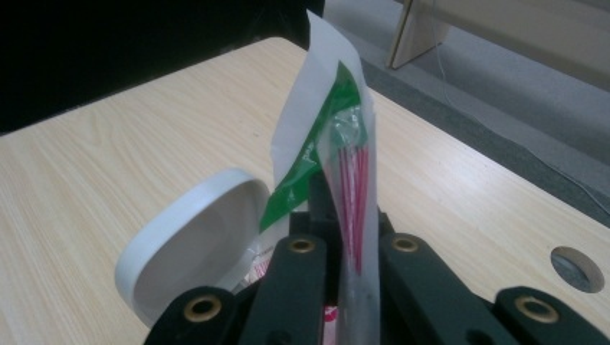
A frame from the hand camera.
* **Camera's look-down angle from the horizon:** 50 degrees
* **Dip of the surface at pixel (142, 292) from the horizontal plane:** 90 degrees
